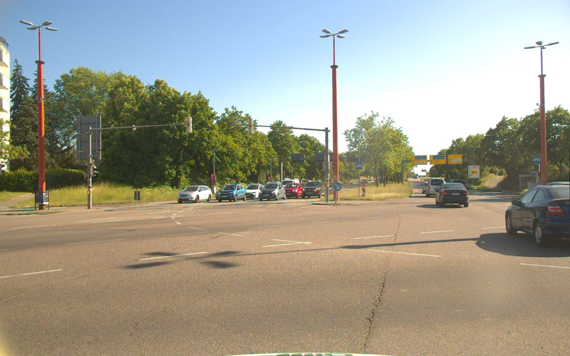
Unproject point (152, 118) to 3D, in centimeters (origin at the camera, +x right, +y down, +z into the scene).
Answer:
(-1639, -646, 5709)

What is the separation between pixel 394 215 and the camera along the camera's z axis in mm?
20826

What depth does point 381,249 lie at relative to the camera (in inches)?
413

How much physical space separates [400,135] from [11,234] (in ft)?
203

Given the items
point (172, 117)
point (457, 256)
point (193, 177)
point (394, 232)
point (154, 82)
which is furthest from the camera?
point (154, 82)

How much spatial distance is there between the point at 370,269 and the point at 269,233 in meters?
5.82

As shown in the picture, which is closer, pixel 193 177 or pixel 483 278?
pixel 483 278

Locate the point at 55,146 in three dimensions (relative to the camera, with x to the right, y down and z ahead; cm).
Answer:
(-3906, -456, 7981)

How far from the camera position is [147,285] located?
6.89 m

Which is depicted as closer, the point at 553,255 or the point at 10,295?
the point at 10,295

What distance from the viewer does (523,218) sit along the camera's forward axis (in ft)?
41.8

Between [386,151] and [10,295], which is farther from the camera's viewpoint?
[386,151]

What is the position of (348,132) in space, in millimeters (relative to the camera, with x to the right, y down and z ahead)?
(8846, -6152, 72497)

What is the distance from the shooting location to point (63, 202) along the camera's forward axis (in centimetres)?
4180

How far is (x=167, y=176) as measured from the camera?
193 feet

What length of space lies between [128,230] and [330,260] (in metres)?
8.62

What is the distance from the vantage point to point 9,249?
11140 mm

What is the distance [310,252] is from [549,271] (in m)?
4.38

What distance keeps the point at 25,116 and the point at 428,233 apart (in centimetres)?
8028

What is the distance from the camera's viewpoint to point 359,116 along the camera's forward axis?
234 feet

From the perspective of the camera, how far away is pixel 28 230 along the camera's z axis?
1633 cm

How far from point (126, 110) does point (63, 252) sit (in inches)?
2116

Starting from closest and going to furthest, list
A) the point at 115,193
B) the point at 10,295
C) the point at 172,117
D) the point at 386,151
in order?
the point at 10,295
the point at 115,193
the point at 172,117
the point at 386,151
